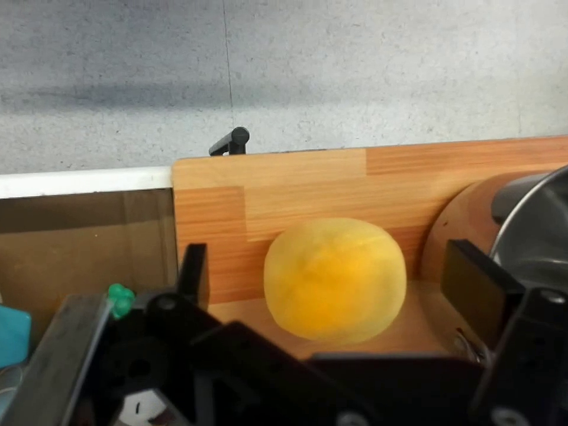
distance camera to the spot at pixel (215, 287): 230mm
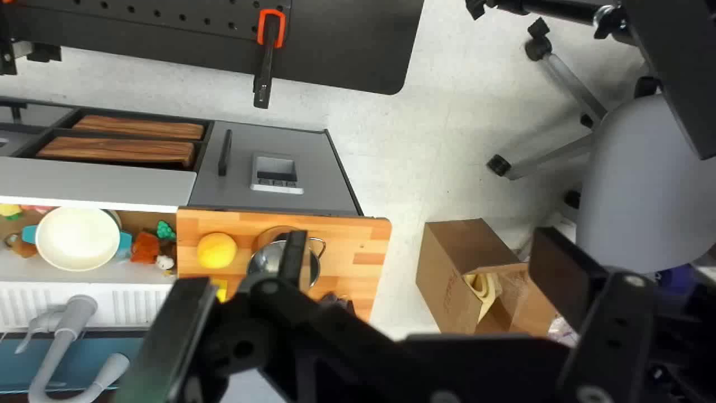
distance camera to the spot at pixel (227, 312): 110mm
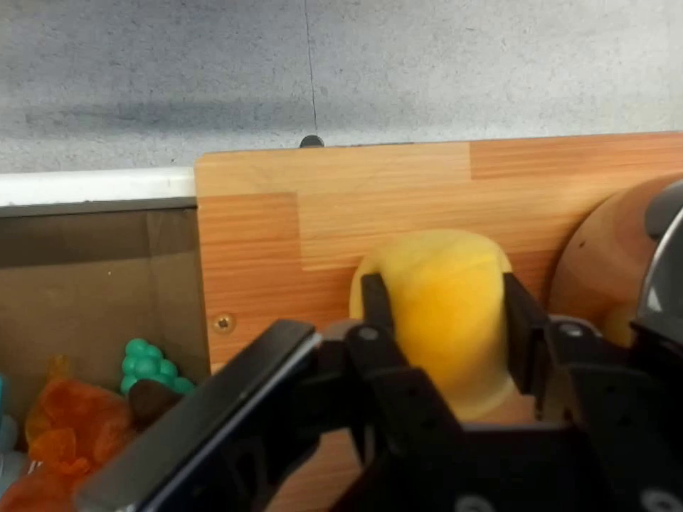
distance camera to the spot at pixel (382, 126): 773mm
